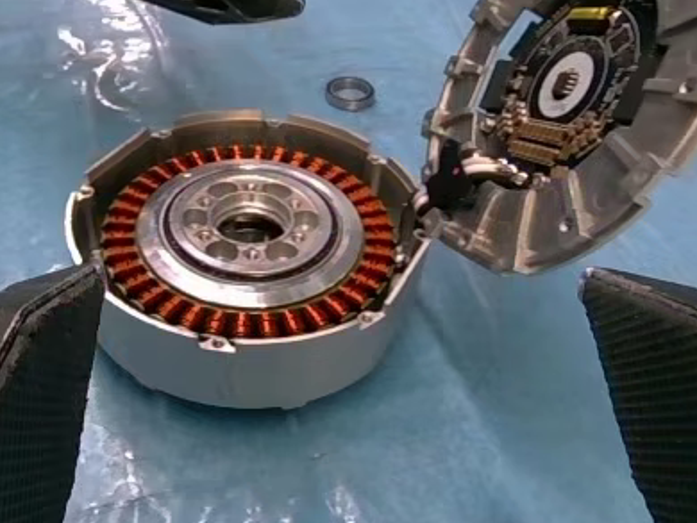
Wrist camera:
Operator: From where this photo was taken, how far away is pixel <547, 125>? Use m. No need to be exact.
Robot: ~0.16 m
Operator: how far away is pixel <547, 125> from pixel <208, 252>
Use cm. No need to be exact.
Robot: ~9 cm
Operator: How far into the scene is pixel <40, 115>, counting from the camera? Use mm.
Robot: ~262 mm
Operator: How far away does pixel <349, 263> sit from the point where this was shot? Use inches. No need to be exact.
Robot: ~7 in
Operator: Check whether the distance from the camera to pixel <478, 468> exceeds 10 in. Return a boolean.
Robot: false
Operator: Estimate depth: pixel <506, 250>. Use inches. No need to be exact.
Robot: ~6 in
